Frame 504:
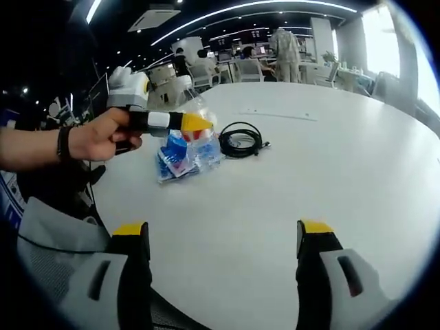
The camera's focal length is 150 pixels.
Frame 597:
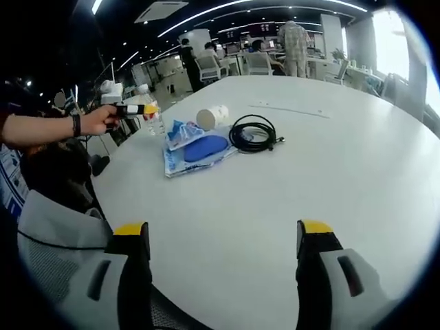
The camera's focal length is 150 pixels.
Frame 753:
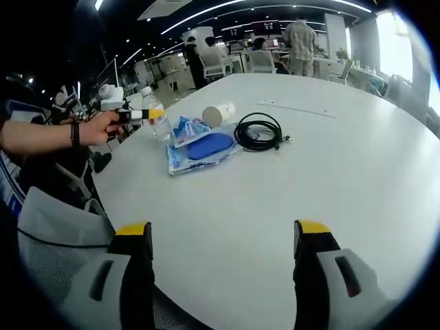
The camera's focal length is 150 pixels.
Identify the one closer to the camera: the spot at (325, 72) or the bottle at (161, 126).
bottle at (161, 126)

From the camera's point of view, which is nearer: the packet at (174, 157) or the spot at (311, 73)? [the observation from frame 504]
packet at (174, 157)

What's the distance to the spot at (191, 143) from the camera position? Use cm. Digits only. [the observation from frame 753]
35

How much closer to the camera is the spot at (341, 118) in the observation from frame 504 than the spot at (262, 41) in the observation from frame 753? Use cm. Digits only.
147

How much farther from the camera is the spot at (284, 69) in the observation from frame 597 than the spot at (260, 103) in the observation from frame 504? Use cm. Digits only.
143

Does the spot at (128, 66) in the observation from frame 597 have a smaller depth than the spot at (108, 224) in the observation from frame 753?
Nope.

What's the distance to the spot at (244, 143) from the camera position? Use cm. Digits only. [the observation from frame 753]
31

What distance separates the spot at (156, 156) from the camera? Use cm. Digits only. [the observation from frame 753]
37

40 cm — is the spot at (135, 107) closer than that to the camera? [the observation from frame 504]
Yep.

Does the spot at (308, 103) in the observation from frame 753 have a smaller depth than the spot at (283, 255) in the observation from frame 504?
Nope.

